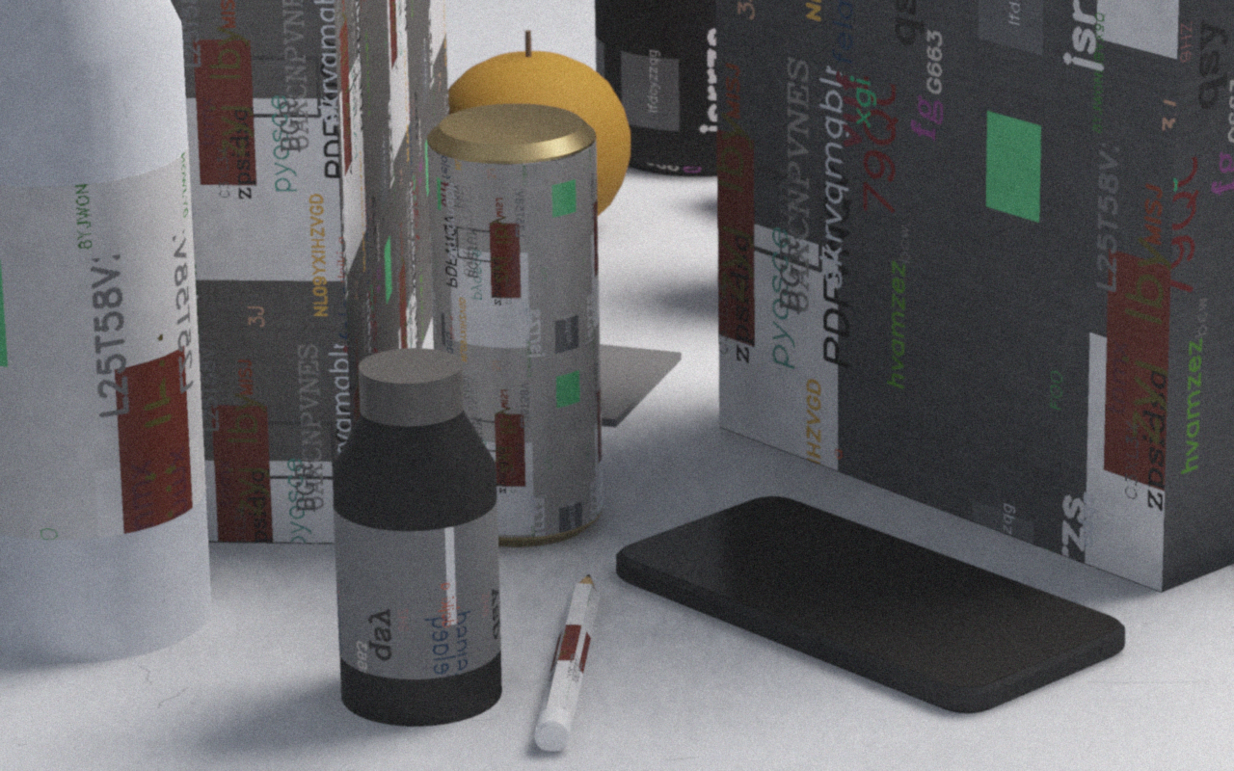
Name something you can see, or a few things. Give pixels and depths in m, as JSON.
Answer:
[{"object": "pencil", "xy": [567, 668], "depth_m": 1.297}, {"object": "phone", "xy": [872, 603], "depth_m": 1.342}]

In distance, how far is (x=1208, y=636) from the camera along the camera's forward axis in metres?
1.33

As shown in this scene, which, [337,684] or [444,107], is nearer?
[337,684]

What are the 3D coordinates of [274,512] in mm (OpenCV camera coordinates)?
(-109, 40, 1412)

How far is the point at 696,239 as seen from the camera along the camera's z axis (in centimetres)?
170.3

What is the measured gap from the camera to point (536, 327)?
1.38 m

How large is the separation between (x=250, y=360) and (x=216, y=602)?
0.260 feet

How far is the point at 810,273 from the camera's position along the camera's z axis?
1.45 metres

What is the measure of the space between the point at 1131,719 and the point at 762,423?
0.25 meters

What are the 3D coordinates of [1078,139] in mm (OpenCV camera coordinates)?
(140, -75, 1346)

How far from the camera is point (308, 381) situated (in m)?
1.40

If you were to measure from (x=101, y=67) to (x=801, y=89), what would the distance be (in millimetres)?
265

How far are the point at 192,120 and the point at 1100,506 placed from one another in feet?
1.00

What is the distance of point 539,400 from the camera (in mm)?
1390

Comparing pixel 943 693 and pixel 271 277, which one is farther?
pixel 271 277

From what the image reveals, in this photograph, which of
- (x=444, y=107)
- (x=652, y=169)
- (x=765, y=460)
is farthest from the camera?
(x=652, y=169)

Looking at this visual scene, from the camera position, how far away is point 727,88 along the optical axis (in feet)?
4.80

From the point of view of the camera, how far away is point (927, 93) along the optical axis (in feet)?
4.56
